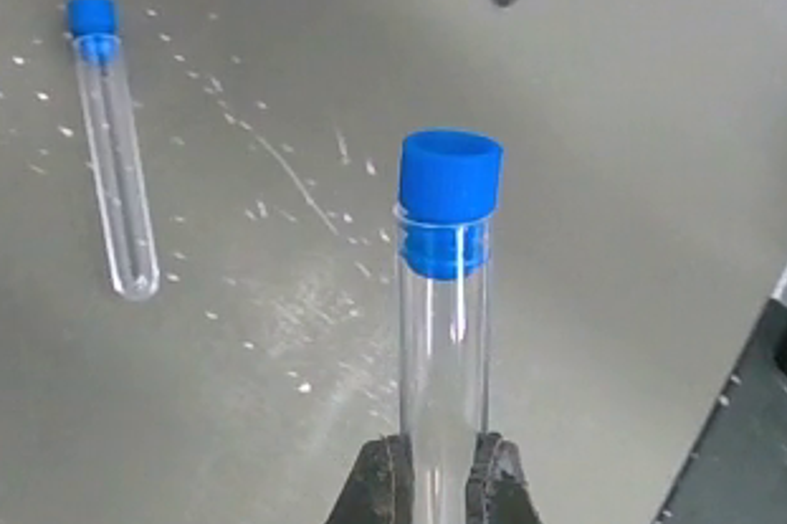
Pulling the blue-capped tube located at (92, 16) to centre it in the picture: is the leading edge its right or left side?
Answer:
right
A time-of-flight sensor at the camera times light round trips. Which gives the shorter round trip: the blue-capped tube or the blue cap located at (446, 168)?
Answer:
the blue cap
Which direction, right or left, should a viewer glance to move from the blue-capped tube over to the blue cap located at (446, 168) in this picture?
Answer:
right
If the blue-capped tube and the blue cap located at (446, 168) swapped places, would the blue-capped tube look smaller to the camera afterward?
Answer:
no
